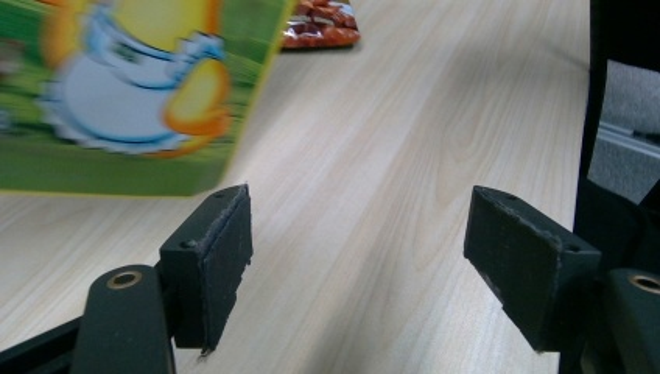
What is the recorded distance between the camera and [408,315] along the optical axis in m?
0.155

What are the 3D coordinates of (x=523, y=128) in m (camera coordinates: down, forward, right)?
(-0.040, 0.230, 0.132)

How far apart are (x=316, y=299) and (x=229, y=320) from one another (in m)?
0.040

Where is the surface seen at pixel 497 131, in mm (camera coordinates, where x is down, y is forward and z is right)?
(-38, 228, 113)

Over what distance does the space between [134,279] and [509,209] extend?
0.086 m

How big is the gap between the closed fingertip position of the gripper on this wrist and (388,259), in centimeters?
6.7

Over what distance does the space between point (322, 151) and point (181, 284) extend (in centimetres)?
15.0

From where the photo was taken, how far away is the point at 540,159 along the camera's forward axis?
0.214 meters

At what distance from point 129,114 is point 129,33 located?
36 millimetres

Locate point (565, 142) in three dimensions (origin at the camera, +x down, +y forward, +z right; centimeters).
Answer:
(-3.0, 22.4, 15.7)

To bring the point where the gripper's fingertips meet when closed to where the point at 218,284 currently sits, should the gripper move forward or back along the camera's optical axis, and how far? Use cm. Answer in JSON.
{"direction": "back", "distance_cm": 3.8}

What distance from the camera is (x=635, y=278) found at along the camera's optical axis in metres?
0.063

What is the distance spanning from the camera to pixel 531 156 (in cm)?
21.5

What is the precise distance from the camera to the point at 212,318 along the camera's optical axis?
7.3 centimetres

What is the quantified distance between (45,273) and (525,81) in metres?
0.329

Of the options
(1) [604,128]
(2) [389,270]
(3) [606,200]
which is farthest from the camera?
(1) [604,128]

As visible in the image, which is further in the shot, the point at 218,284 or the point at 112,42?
the point at 112,42

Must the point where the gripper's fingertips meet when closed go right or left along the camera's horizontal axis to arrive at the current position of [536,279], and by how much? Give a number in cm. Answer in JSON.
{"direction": "right", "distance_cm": 3.5}

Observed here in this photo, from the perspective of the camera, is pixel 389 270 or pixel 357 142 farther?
pixel 357 142

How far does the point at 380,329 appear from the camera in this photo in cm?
15.0

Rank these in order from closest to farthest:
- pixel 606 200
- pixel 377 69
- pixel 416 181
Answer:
pixel 416 181
pixel 377 69
pixel 606 200

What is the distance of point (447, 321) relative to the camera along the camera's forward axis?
0.503ft

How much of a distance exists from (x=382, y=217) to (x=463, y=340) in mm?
70

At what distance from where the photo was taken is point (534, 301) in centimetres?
7.4

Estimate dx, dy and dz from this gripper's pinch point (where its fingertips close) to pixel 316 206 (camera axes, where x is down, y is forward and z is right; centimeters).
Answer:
(0.3, 7.4, -1.7)

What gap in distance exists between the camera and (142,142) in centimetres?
16.3

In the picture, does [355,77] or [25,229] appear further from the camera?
[355,77]
